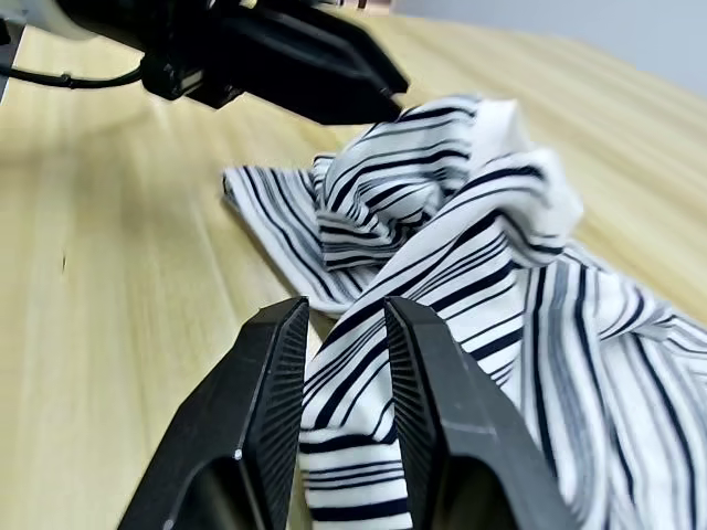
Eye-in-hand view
**Along the viewing direction, how far away is point <381, 422>?**
118mm

**Say the depth of point <671, 219>.**
272mm

**Camera-to-point <251, 262> range?**
181mm

**Would point <298, 406> be more than 110mm from the camera in this shot? Reply YES or NO.**
NO

**Which of the two, point <457, 199> or point <172, 147>, is further from the camera?**
point <172, 147>

**If I'm looking through this camera, how far away is point <674, 495>?**
129mm

**Not the pixel distance, the real one: how far is point <298, 406> from point <381, 422>?**
44mm

**dist point <671, 219> to point <674, 495>?**
239mm

